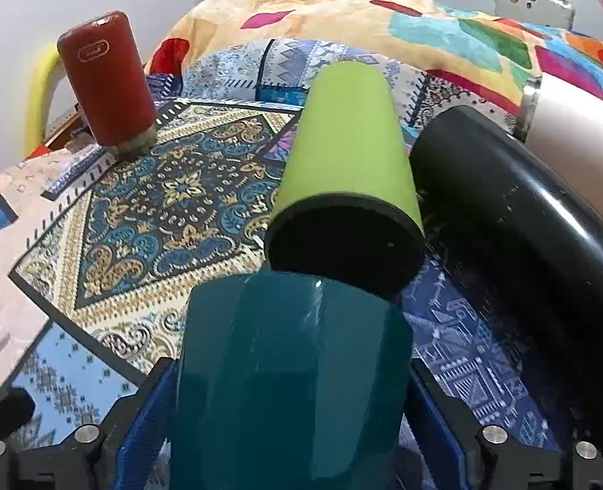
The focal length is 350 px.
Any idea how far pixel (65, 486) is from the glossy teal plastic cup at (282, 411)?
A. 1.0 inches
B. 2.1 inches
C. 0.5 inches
B
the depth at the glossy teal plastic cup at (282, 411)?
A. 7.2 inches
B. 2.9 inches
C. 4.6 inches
B
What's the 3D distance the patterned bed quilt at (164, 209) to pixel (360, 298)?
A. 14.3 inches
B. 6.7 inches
B
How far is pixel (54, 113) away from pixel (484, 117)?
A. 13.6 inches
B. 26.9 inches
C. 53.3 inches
C
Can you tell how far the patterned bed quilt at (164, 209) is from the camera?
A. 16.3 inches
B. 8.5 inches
B
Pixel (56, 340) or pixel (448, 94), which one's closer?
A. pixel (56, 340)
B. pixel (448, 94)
A
